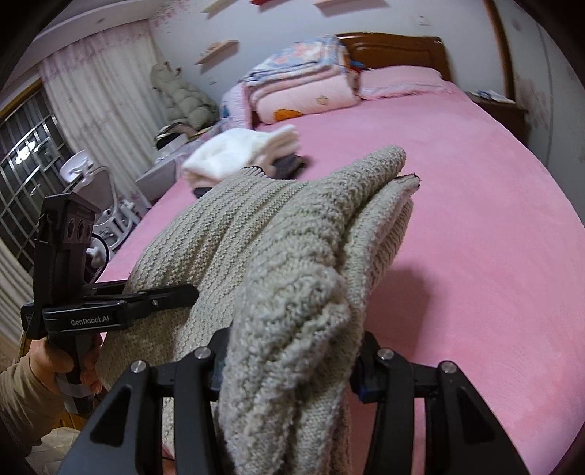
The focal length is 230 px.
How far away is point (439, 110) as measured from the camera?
68.8 centimetres

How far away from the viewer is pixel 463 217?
0.309 m

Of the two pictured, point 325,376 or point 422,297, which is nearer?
point 325,376

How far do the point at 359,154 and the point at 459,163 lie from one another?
29.3 cm

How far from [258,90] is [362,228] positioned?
143.3 centimetres

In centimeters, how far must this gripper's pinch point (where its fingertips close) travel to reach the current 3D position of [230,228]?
8.0

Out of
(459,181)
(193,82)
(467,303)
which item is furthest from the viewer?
(193,82)

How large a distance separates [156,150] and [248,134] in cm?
142.2

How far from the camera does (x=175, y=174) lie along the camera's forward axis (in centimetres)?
126.5

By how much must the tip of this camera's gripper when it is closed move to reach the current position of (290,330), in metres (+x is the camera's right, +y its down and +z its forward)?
(-0.002, -0.013, -0.064)

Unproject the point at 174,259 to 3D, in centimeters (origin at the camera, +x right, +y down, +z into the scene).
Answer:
(-9.1, 0.5, 15.4)

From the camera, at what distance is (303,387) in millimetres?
66

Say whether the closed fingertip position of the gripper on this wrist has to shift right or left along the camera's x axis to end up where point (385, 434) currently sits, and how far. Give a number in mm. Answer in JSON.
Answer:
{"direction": "right", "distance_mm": 24}

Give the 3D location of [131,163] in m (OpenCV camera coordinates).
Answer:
(-1.459, -0.803, 1.507)

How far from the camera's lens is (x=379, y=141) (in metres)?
0.623

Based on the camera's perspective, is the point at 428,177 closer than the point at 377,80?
Yes

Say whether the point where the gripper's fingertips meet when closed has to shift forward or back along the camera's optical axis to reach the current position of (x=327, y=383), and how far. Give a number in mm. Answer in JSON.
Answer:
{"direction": "back", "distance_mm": 61}

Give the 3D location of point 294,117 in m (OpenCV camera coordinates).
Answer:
(0.007, -0.816, 1.183)

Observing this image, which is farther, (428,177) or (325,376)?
(428,177)

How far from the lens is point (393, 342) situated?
234 mm

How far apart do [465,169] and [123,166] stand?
225.6cm

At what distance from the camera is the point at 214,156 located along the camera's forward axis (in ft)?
1.805

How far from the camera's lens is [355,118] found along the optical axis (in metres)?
0.869

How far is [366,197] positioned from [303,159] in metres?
0.641

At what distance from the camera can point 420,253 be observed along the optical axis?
11.80 inches

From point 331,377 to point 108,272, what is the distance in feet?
3.565

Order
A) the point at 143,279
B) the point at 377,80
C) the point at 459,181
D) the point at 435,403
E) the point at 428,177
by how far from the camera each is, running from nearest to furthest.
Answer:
the point at 435,403, the point at 143,279, the point at 459,181, the point at 428,177, the point at 377,80
